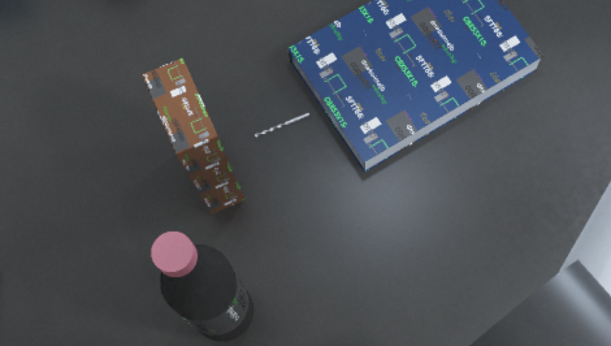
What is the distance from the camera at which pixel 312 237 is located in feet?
2.82

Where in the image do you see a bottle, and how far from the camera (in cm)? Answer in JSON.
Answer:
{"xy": [202, 286], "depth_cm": 67.3}

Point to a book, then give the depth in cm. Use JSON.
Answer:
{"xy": [414, 59], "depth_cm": 88.3}

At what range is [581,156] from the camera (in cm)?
86.8

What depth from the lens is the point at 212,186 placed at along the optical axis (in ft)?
2.65

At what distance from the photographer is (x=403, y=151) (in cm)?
88.3

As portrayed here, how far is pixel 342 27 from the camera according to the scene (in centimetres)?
90.0

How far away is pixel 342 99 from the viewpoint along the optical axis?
87.3 cm

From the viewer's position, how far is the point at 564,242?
84.0 centimetres

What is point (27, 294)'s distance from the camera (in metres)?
0.86
